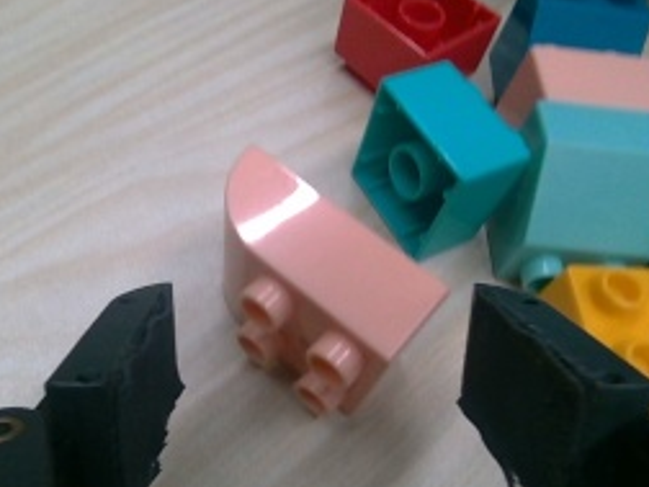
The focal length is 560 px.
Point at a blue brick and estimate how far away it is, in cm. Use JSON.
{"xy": [441, 161], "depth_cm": 11.6}
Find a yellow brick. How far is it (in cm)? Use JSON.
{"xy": [645, 307], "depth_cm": 11.4}
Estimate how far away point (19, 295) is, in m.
0.127
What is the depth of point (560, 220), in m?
0.123
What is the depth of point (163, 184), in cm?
14.5
